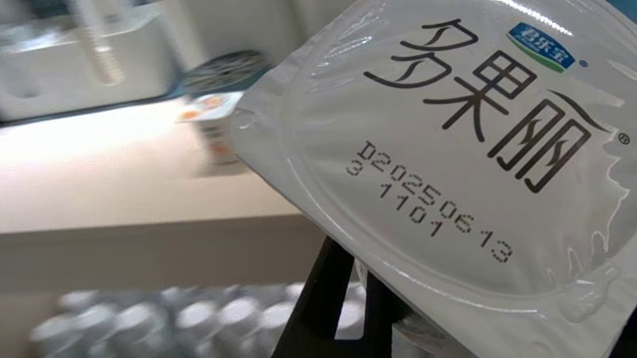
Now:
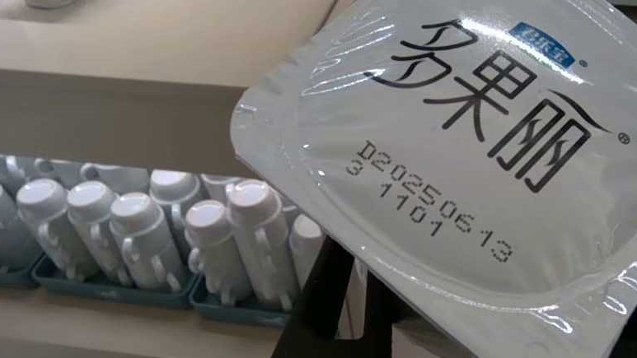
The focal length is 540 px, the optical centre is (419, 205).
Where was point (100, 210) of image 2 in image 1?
[249, 324]
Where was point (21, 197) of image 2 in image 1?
[180, 322]
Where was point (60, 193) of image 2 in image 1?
[214, 314]
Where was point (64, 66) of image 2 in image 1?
[263, 210]
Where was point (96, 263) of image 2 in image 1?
out of view
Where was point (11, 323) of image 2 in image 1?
out of view
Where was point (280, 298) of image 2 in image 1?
out of view
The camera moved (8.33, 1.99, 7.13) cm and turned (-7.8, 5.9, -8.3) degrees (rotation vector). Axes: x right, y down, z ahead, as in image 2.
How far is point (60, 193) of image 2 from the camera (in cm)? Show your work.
In image 1: (214, 314)
Lens distortion: small
With the camera's turn undone = (214, 314) rotated by (7.8, -5.9, 8.3) degrees = (142, 207)
Disparity in x = 142 - 60 = 82 px
Pixels from centre = 142 - 419 = -277 px
Depth = (focal length * move right - pixels from centre * move ahead) / disparity = (540 * 8.33 - (-277) * 7.13) / 82 = (4498.2 - (-1975.01)) / 82 = 6473.21 / 82 = 78.9 cm
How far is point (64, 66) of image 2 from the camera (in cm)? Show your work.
In image 1: (263, 210)
Lens distortion: small
With the camera's turn undone = (263, 210) rotated by (7.8, -5.9, 8.3) degrees = (205, 107)
Disparity in x = 205 - 64 = 141 px
Pixels from centre = 205 - 419 = -214 px
Depth = (focal length * move right - pixels from centre * move ahead) / disparity = (540 * 8.33 - (-214) * 7.13) / 141 = (4498.2 - (-1525.82)) / 141 = 6024.02 / 141 = 42.7 cm
